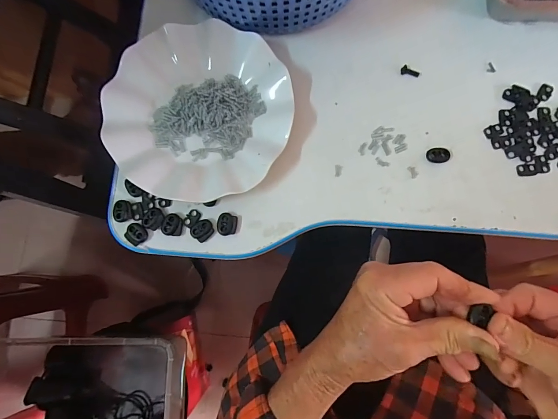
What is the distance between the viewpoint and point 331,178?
1.044 ft

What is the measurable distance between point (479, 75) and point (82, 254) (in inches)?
43.51

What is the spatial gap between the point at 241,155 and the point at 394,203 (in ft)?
0.507

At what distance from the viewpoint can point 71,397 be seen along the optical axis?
55.5 cm

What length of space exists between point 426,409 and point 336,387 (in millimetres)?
181

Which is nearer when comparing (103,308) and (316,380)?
(316,380)

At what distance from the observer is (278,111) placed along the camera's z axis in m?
0.318

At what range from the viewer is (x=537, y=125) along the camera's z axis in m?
0.318

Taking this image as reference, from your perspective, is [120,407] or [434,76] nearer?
[434,76]

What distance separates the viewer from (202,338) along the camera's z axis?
2.981 ft

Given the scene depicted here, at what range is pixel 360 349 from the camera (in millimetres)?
224

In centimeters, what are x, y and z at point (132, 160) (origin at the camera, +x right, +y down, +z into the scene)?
(-14.2, -4.7, 31.3)

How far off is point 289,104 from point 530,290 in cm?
24.9

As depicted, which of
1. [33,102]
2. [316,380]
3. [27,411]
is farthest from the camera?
[27,411]

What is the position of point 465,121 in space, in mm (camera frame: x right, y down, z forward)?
(186, -87, 322)

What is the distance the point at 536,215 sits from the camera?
0.304 meters

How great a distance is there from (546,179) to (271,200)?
0.264m

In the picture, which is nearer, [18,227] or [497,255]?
[497,255]

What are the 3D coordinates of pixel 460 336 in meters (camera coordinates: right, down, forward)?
(0.121, 0.084, 0.215)

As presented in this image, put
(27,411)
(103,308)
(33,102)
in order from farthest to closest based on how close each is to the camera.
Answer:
(103,308), (27,411), (33,102)

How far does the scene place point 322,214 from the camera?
31.5cm

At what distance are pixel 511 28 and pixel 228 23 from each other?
29.7 centimetres

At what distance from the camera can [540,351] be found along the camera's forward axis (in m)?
0.209
